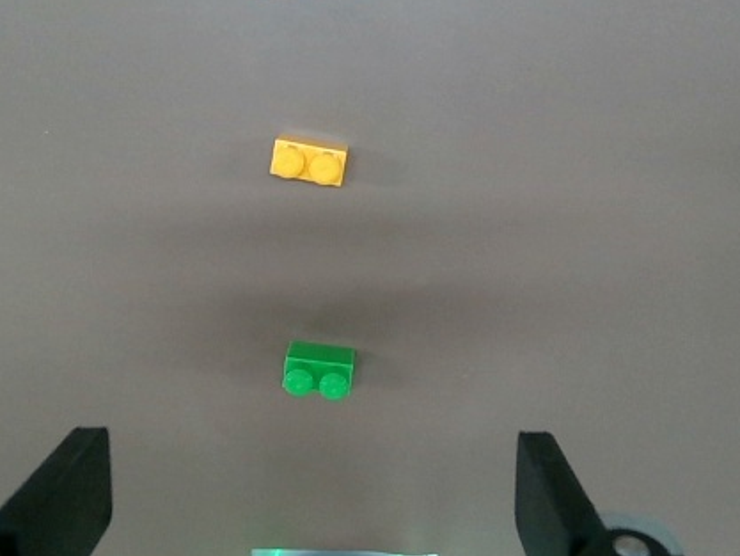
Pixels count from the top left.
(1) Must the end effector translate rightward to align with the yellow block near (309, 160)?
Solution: No
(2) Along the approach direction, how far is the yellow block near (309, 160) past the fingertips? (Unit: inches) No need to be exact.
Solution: 17 inches
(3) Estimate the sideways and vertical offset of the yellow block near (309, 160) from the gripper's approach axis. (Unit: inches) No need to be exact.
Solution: Left: 1 inch; up: 2 inches
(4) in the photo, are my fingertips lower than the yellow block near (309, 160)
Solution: Yes
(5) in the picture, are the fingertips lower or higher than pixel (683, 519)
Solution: Higher
